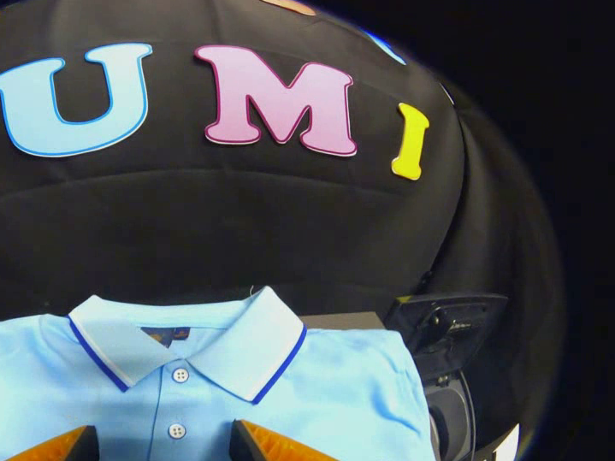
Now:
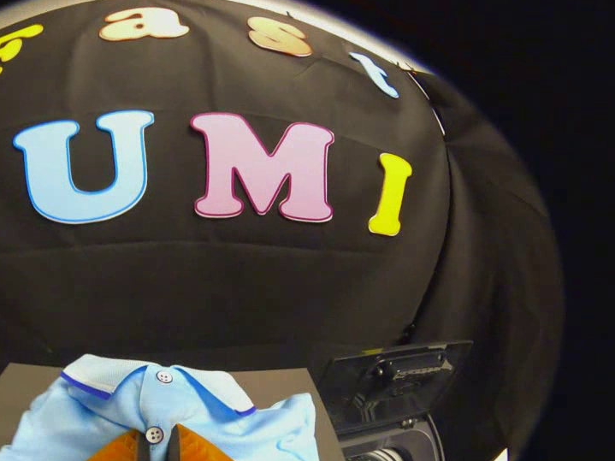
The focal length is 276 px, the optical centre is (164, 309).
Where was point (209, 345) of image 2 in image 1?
[224, 286]
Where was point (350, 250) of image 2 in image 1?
[374, 188]
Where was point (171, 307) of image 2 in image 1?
[181, 246]
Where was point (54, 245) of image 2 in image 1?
[41, 183]
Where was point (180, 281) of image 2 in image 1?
[191, 216]
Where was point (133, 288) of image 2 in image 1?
[136, 225]
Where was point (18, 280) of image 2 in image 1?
[3, 227]
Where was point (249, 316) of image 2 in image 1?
[269, 257]
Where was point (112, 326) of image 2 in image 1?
[114, 271]
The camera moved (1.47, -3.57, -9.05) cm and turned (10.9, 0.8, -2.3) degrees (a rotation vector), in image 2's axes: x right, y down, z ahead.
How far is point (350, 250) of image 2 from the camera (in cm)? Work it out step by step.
Match in image 1: (374, 188)
Lens distortion: too large to triangulate
Depth by eye: about 60.7 cm
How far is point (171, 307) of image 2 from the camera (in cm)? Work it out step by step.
Match in image 1: (181, 246)
Lens distortion: too large to triangulate
Depth by eye: about 68.5 cm
